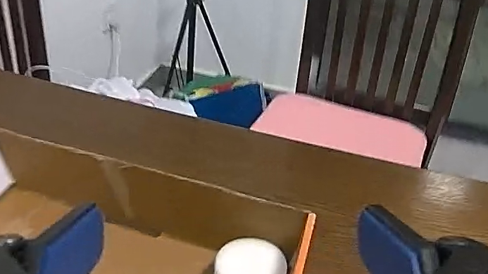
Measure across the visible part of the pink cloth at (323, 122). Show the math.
Actual span ≈ 36.7 cm
Opposite edges: (265, 109), (426, 147)
Apparent span = √((426 - 265)² + (147 - 109)²) = 165 px
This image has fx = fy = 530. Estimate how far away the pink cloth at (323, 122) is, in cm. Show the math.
Depth = focal length · actual span / apparent span = 530 · 36.7 / 165 = 117.9 cm
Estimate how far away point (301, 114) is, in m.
1.168
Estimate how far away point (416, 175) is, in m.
0.578
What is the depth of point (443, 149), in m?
1.947
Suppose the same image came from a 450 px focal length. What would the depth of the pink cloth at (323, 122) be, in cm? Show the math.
Depth = focal length · actual span / apparent span = 450 · 36.7 / 165 = 100.1 cm
